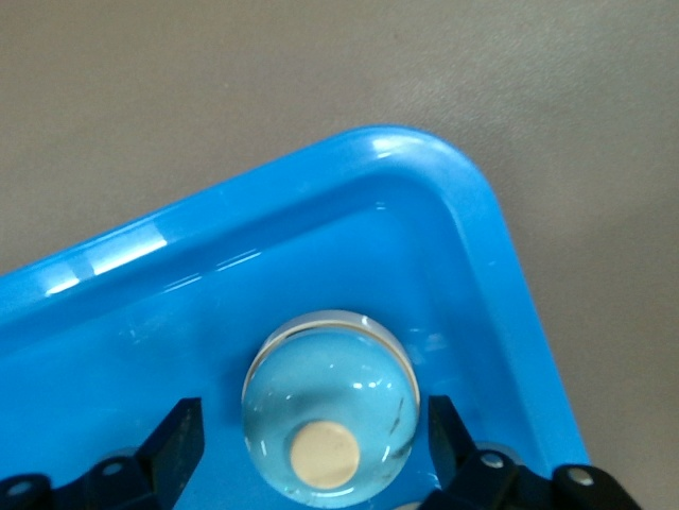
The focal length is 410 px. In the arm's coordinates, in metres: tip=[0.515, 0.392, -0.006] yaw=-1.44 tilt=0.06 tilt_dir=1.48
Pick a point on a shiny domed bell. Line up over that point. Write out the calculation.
Shiny domed bell: at (334, 372)
Where the gripper would land: (314, 406)
Offset right in the image ≈ 0.011 m
Offset up in the image ≈ 0.028 m
Image right, in the arm's axes = (cos(yaw), sin(yaw)) = (cos(-1.44), sin(-1.44)) = (0.130, -0.991)
Image up, in the arm's axes = (-sin(yaw), cos(yaw)) = (0.991, 0.130)
Move = offset right · image right + offset up · image up = 0.011 · (0.130, -0.991) + 0.028 · (0.991, 0.130) = (0.029, -0.007) m
New position = tip + move = (0.515, 0.392) + (0.029, -0.007) = (0.544, 0.385) m
Distance to move = √(0.029² + (-0.007)²) = 0.030 m
Lined up before the move (within 0.02 m)? 0.030 ≥ 0.02, so no
